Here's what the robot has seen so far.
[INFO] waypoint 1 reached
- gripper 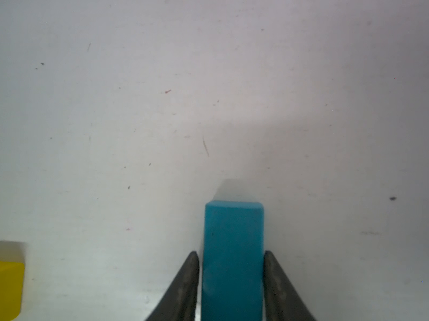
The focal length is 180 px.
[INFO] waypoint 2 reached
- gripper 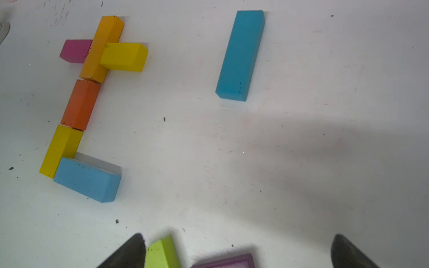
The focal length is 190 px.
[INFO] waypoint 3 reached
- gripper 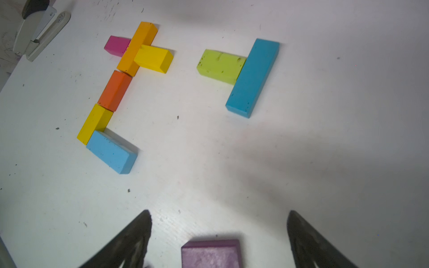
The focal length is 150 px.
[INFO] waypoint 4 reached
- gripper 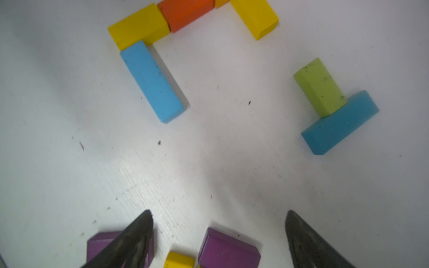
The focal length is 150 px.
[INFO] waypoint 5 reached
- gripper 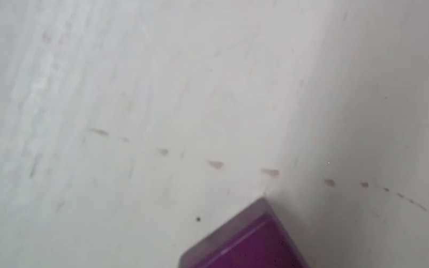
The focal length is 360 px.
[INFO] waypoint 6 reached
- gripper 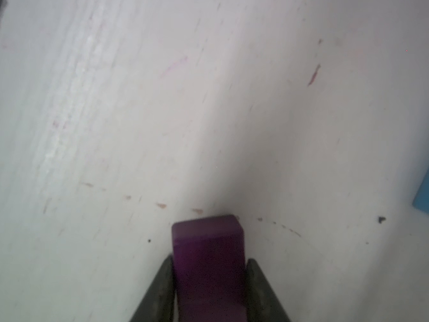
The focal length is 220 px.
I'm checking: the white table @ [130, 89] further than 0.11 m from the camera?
No.
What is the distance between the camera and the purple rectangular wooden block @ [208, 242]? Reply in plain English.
The camera is separated from the purple rectangular wooden block @ [208, 242] by 0.084 m.
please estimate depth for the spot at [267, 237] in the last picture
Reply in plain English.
From where the picture was taken, the spot at [267, 237] in the last picture is about 0.109 m away.
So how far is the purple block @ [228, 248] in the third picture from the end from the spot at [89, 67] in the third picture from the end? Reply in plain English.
Between the purple block @ [228, 248] in the third picture from the end and the spot at [89, 67] in the third picture from the end, the distance is 0.242 m.
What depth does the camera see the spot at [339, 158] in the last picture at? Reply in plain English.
From where the picture was taken, the spot at [339, 158] in the last picture is about 0.110 m away.
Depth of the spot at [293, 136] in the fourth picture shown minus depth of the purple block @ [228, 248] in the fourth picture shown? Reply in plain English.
Relative to the camera, the spot at [293, 136] in the fourth picture shown is deeper than the purple block @ [228, 248] in the fourth picture shown by 0.031 m.
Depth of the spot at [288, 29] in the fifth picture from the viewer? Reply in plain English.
By my estimate, the spot at [288, 29] in the fifth picture is 0.101 m from the camera.
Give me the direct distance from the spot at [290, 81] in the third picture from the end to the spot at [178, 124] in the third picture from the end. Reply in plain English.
As the crow flies, the spot at [290, 81] in the third picture from the end to the spot at [178, 124] in the third picture from the end is 0.149 m.
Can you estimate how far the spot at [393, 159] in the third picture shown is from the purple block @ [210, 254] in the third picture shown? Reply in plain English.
Straight-line distance, the purple block @ [210, 254] in the third picture shown to the spot at [393, 159] in the third picture shown: 0.184 m.
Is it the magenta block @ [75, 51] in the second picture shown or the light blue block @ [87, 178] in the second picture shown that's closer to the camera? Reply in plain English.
Between the magenta block @ [75, 51] in the second picture shown and the light blue block @ [87, 178] in the second picture shown, the one closer to the camera is the light blue block.
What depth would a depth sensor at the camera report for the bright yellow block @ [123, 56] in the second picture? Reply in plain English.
The bright yellow block @ [123, 56] in the second picture lies at roughly 0.257 m from the camera.
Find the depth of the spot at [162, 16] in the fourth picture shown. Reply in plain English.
Relative to the camera, the spot at [162, 16] in the fourth picture shown sits at a depth of 0.174 m.
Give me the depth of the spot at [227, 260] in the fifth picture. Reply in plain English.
The distance from the camera to the spot at [227, 260] in the fifth picture is 0.089 m.
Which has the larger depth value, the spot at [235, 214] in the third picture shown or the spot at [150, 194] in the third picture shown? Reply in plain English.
Given the spot at [235, 214] in the third picture shown and the spot at [150, 194] in the third picture shown, the farther one from the lens is the spot at [150, 194] in the third picture shown.
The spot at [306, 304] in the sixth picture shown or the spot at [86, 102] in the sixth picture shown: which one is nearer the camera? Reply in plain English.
Looking at the spot at [306, 304] in the sixth picture shown and the spot at [86, 102] in the sixth picture shown, what sits nearer the lens is the spot at [86, 102] in the sixth picture shown.
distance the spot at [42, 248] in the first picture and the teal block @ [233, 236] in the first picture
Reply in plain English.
Going straight from the spot at [42, 248] in the first picture to the teal block @ [233, 236] in the first picture covers 0.119 m.
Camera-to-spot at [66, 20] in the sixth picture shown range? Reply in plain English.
Looking through the camera, the spot at [66, 20] in the sixth picture shown is about 0.072 m away.
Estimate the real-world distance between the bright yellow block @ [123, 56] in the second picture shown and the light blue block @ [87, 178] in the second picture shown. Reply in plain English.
The bright yellow block @ [123, 56] in the second picture shown and the light blue block @ [87, 178] in the second picture shown sit about 0.143 m from each other.
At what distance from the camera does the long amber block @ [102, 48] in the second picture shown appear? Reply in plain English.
The depth of the long amber block @ [102, 48] in the second picture shown is 0.277 m.
